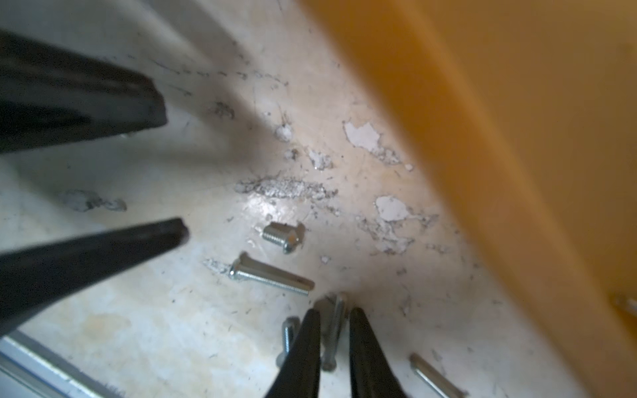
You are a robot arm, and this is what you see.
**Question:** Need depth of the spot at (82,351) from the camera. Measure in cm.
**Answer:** 10.5 cm.

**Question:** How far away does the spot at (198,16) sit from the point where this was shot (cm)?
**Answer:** 7.6 cm.

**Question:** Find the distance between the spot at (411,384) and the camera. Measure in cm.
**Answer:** 10.1 cm.

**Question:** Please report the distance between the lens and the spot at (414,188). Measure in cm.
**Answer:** 8.4 cm.

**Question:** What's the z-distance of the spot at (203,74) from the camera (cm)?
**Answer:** 8.0 cm.

